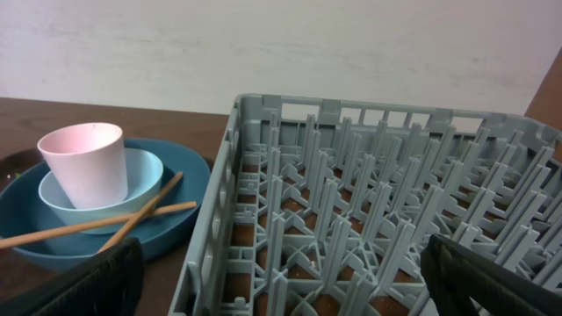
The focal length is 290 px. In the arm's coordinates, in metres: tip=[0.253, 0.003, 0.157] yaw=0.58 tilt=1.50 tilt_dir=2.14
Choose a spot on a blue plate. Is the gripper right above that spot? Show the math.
Blue plate: at (28, 216)
Spot straight below the gripper: below the image
Error right in the image ~ -0.246 m
Error up in the image ~ 0.153 m
Image right, in the arm's axes = (cos(yaw), sin(yaw)) = (cos(0.58), sin(0.58)) = (0.836, 0.548)
Image up, in the arm's axes = (-sin(yaw), cos(yaw)) = (-0.548, 0.836)
Move = error right * image right + error up * image up = -0.246 * (0.836, 0.548) + 0.153 * (-0.548, 0.836) = (-0.289, -0.007) m
New position = tip + move = (0.253, 0.003) + (-0.289, -0.007) = (-0.036, -0.004) m
Length of the move = sqrt((-0.289)**2 + (-0.007)**2) = 0.289 m
Lined up (within 0.02 m)? 0.289 >= 0.02, so no
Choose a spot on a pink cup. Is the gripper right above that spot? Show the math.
Pink cup: at (97, 158)
Spot straight below the gripper: below the image
Error right in the image ~ -0.178 m
Error up in the image ~ 0.179 m
Image right, in the arm's axes = (cos(yaw), sin(yaw)) = (cos(0.58), sin(0.58)) = (0.836, 0.548)
Image up, in the arm's axes = (-sin(yaw), cos(yaw)) = (-0.548, 0.836)
Move = error right * image right + error up * image up = -0.178 * (0.836, 0.548) + 0.179 * (-0.548, 0.836) = (-0.247, 0.052) m
New position = tip + move = (0.253, 0.003) + (-0.247, 0.052) = (0.006, 0.055) m
Length of the move = sqrt((-0.247)**2 + 0.052**2) = 0.252 m
Lined up (within 0.02 m)? 0.252 >= 0.02, so no
